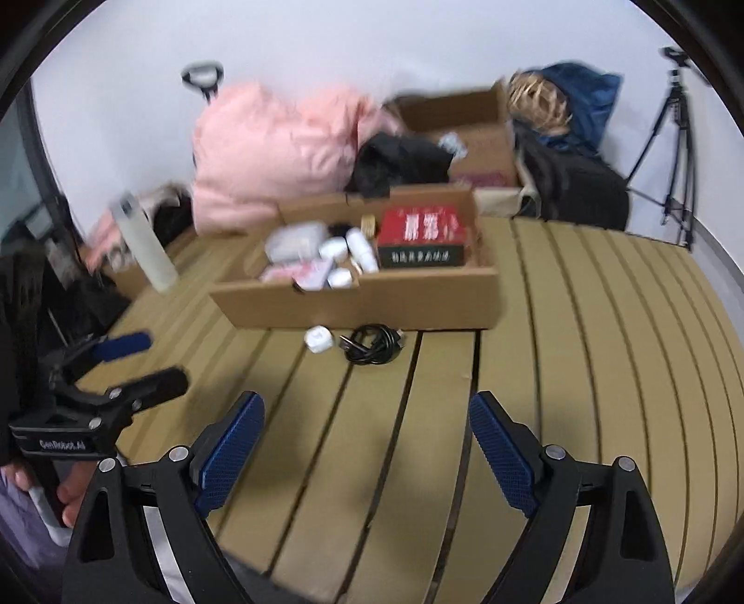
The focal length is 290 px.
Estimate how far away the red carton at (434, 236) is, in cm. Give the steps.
Actual span ≈ 10.9 cm
Edge pixels: (377, 239), (466, 235)
Span in pixels = √((466 − 377)² + (239 − 235)²) = 89 px
Depth = focal length × actual span ÷ span in pixels = 290 × 10.9 ÷ 89 = 35.5 cm
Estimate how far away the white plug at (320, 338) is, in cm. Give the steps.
Actual span ≈ 2.9 cm
Edge pixels: (306, 345), (331, 334)
Span in pixels = √((331 − 306)² + (345 − 334)²) = 27 px
Depth = focal length × actual span ÷ span in pixels = 290 × 2.9 ÷ 27 = 31.1 cm
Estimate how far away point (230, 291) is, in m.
0.293
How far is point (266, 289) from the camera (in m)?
0.277
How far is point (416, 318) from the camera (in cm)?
26.9
